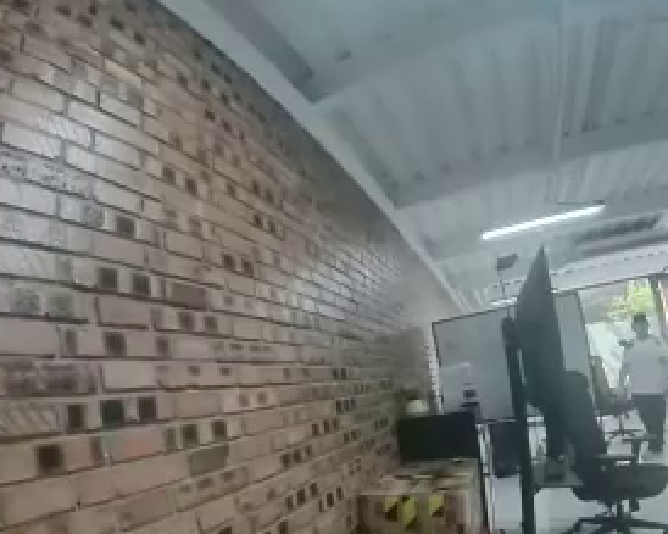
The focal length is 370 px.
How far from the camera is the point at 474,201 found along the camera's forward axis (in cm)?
371.3

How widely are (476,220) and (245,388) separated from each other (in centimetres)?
382.0

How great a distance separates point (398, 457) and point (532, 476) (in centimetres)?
74.4

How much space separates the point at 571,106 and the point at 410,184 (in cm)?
142.9

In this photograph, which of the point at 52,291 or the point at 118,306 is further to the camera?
the point at 118,306

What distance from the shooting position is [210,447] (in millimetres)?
687

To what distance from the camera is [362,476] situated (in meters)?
1.283

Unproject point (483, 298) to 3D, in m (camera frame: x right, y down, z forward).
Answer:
(2.179, 0.388, 5.328)

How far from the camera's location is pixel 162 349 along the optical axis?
0.668m

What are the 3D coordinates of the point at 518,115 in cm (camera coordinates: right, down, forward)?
(133.0, -114.4, 267.5)

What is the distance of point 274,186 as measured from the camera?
1.346m

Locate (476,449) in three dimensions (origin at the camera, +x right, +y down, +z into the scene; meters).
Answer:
(0.708, 0.826, 1.573)

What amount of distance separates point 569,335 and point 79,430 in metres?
3.038

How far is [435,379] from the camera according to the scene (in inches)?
116.68

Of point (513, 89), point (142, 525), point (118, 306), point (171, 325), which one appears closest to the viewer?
point (142, 525)

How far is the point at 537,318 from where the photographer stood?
1612mm

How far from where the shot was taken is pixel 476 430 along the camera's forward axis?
1610mm

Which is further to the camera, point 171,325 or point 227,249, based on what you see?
point 227,249

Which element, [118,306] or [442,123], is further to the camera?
[442,123]

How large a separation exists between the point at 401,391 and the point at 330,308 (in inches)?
33.88

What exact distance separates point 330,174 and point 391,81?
31.44 inches

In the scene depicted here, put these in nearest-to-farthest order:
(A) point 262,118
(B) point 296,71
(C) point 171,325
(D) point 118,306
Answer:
(D) point 118,306
(C) point 171,325
(A) point 262,118
(B) point 296,71

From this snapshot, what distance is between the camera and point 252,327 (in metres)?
0.965
